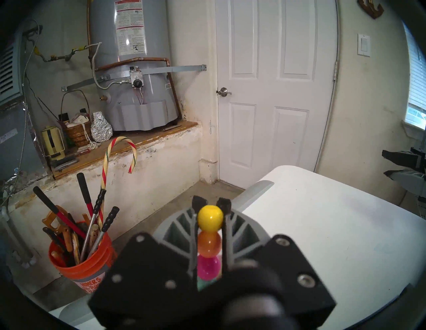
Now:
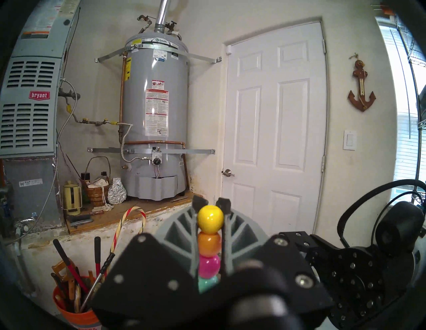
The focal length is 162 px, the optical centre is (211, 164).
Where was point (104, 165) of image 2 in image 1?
[81, 102]
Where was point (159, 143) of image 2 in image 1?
[138, 62]
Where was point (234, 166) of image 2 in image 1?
[231, 81]
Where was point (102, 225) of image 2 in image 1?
[89, 164]
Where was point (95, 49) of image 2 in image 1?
out of view
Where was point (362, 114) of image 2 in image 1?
[374, 21]
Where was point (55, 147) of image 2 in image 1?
[21, 87]
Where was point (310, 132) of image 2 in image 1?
[320, 34]
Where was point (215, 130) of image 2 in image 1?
[204, 40]
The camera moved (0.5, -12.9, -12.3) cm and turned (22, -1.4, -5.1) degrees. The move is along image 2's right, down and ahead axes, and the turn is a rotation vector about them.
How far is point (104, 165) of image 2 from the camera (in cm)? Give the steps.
Match in image 1: (81, 102)
Lens distortion: too large to triangulate
Depth ~ 141.8 cm
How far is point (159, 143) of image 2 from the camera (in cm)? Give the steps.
Match in image 1: (138, 62)
Lens distortion: too large to triangulate
Depth ~ 130.2 cm
